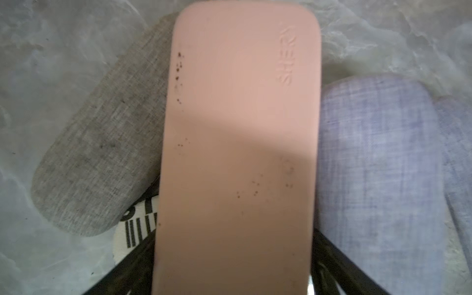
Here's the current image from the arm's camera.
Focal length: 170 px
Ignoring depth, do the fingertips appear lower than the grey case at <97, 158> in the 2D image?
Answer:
yes
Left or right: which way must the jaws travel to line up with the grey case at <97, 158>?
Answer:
left
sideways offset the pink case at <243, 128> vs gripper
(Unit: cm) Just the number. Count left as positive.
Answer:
-0.3
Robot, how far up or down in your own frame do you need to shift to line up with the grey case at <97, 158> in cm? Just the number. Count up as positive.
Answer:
+3.6
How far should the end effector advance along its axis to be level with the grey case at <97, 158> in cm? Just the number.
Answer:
2.5
